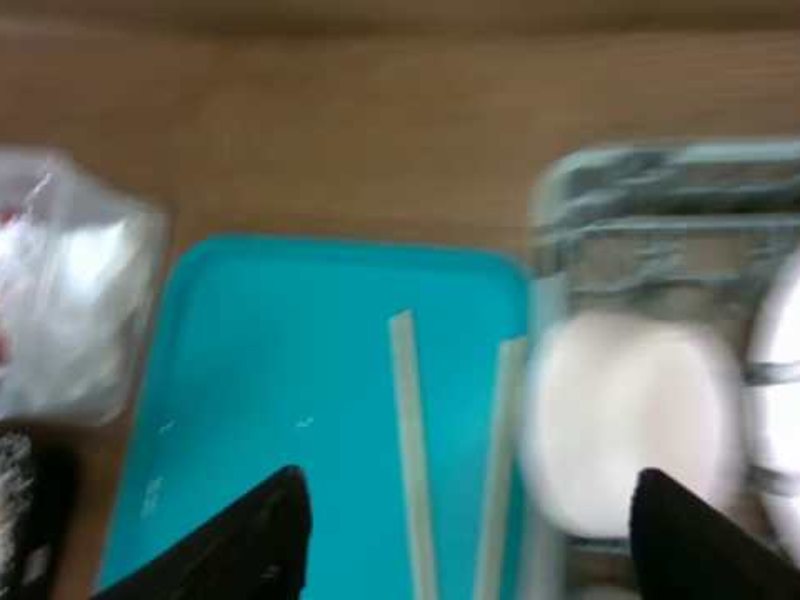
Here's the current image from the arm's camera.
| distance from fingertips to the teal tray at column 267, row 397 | 35 cm |
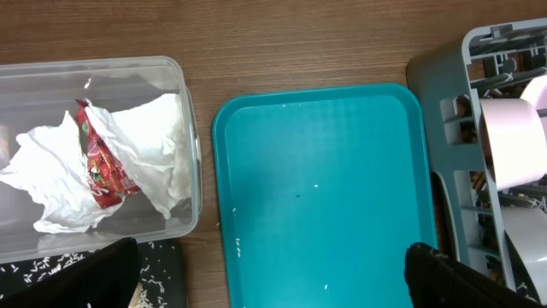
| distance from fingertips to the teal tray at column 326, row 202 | 31 cm |
